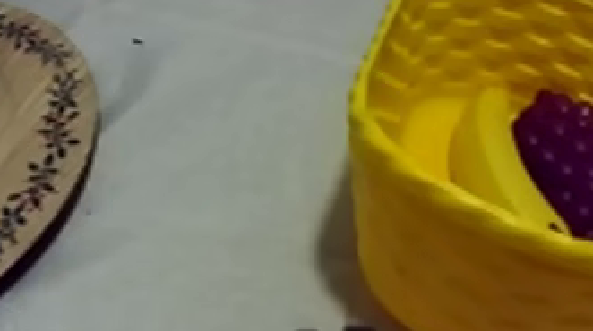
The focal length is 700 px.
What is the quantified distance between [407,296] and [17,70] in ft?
0.903

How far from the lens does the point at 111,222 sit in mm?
336

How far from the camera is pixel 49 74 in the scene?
1.312 ft

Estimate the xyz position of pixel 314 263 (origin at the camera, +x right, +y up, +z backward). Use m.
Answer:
(0.009, -0.047, -0.334)

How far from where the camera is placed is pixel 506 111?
1.291 ft

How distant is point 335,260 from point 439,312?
74mm

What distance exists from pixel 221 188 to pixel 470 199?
0.549ft

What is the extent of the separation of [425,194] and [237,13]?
29.2 centimetres

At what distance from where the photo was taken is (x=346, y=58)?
0.460m

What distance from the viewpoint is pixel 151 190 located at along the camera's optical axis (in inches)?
14.00

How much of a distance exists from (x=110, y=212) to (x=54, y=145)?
0.051 m

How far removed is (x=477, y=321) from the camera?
267 mm

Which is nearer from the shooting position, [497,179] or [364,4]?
[497,179]

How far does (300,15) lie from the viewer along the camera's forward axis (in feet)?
1.608

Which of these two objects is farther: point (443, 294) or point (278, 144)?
point (278, 144)

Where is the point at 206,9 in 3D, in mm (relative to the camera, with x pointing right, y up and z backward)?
(-64, 110, -482)

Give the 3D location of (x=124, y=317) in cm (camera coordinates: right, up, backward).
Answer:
(-7.7, -6.7, -29.9)

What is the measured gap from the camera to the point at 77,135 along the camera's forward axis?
0.362 m

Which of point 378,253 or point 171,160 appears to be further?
point 171,160

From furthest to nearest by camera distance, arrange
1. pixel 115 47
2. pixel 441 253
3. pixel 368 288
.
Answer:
pixel 115 47
pixel 368 288
pixel 441 253

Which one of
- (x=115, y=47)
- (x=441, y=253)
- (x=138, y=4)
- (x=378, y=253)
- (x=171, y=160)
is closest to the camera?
(x=441, y=253)

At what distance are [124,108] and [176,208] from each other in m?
0.084

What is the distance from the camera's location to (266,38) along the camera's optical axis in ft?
1.526
